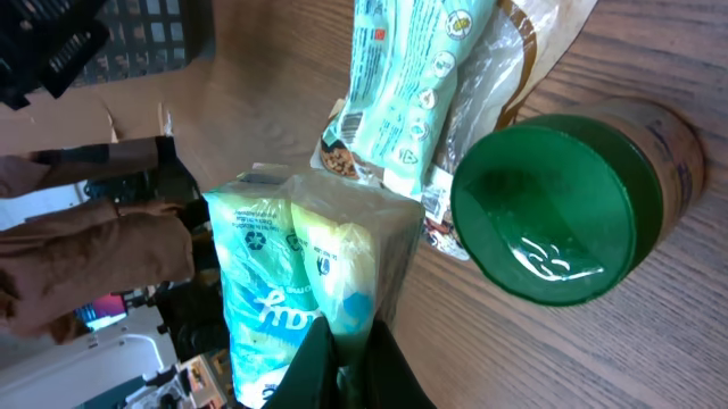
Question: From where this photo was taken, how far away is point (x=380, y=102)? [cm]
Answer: 22.0

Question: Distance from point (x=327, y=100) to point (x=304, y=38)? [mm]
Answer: 64

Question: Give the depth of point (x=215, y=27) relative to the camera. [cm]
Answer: 50.8

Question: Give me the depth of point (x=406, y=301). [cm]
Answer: 33.3

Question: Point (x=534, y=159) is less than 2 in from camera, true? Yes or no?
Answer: No.

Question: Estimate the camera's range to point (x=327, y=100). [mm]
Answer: 348

